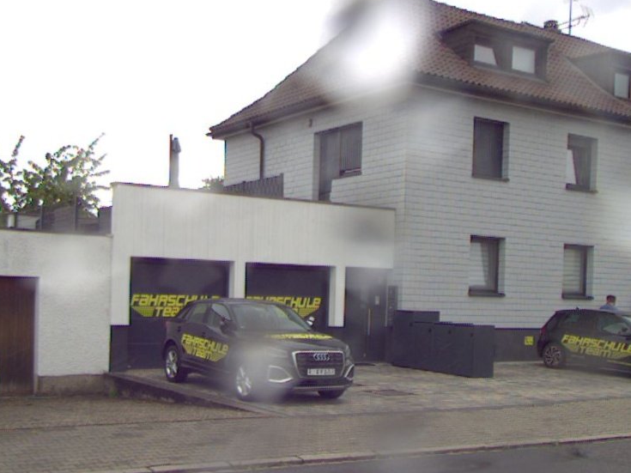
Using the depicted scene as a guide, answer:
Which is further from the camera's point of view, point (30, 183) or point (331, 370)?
point (30, 183)

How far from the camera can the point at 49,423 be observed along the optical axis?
29.9ft

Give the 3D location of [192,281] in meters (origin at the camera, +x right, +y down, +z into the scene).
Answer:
(-2.62, 0.92, 17.74)

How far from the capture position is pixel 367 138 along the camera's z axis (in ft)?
70.5

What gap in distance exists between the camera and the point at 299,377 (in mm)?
12668

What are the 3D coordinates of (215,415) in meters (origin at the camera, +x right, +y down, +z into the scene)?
(-1.26, 2.15, 10.41)

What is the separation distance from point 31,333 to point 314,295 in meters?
6.74

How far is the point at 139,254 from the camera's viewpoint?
17.0 m

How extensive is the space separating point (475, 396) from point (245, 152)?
14240mm

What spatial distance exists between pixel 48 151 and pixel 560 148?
1828cm

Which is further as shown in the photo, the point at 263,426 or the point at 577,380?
the point at 577,380

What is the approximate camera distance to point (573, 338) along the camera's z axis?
20.3 metres

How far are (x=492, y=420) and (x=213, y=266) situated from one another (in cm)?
809

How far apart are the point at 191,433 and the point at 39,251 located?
7.70 meters

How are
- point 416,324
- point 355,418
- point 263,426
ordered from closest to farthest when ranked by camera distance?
point 263,426
point 355,418
point 416,324

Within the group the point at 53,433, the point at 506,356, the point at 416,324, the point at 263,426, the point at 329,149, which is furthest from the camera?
the point at 329,149

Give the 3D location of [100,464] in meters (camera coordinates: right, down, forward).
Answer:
(-2.01, 2.04, 7.59)

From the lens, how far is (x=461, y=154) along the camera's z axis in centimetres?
2153

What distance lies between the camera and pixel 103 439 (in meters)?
8.56

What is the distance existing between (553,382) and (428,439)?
22.2ft

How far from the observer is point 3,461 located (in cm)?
732

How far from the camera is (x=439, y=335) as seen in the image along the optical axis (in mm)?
18696

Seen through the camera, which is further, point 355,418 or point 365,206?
point 365,206
